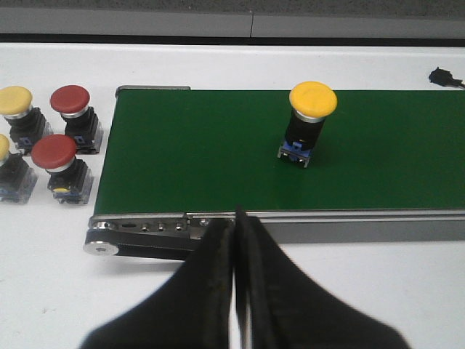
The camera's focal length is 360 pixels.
How far sideways must you move the gripper to be aligned with the yellow mushroom-capped pushbutton located at (3, 141) (cm)? Count left as positive. -> 21.0
Checking alignment with the yellow button located at (312, 98): does the arm go left or right? -> right
For the next grasp on the red button located at (70, 98), shift left or shift right? -> left
Tell me the up/down offset of the yellow button located at (312, 98) relative to the end effector's line of sight in the wrist image. Measure in cm. Use signs: + is up. -> 1.7
wrist view, how much up or down to line the jaws with the red button located at (70, 98) (cm)? Count up as positive. -> 0.1
distance camera the yellow mushroom-capped pushbutton located at (3, 141)
Measure in cm. -> 33.7
